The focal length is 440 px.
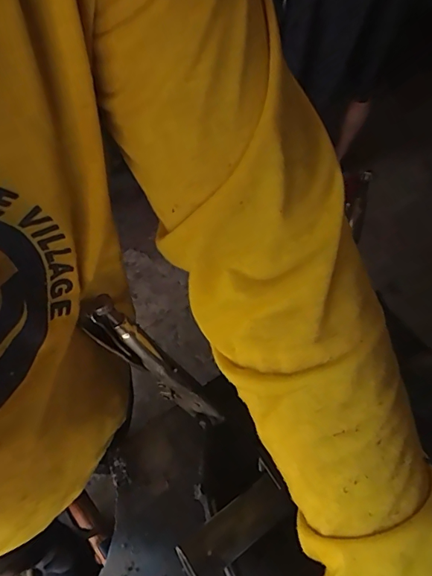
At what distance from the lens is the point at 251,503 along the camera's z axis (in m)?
0.348

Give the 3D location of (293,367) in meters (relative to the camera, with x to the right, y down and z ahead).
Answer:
(0.038, 0.039, 0.217)

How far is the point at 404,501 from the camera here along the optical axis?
21.6 cm

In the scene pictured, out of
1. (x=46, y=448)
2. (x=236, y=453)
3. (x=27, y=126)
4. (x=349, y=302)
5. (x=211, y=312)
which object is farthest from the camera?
(x=236, y=453)

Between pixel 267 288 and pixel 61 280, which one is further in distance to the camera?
pixel 61 280

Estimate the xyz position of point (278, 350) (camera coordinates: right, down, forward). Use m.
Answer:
(0.032, 0.031, 0.219)

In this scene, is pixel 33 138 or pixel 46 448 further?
pixel 46 448

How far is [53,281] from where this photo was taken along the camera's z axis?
252 mm

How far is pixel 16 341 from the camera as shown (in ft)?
0.811

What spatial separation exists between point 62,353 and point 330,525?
0.180 m

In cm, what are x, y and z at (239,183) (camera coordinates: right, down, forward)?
(1.0, -4.7, 19.5)

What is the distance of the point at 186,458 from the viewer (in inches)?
15.42

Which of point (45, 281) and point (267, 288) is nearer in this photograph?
point (267, 288)

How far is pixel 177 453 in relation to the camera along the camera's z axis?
394 mm

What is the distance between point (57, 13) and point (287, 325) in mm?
158

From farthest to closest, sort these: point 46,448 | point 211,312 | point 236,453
point 236,453, point 46,448, point 211,312

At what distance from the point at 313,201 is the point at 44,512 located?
0.311 metres

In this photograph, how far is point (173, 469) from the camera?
38.5 centimetres

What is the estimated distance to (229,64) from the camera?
0.183 meters

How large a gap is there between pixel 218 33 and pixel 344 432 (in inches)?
7.41

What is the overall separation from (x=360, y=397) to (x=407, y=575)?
0.087 m

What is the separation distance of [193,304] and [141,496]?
0.707 feet

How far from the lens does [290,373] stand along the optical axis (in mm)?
218
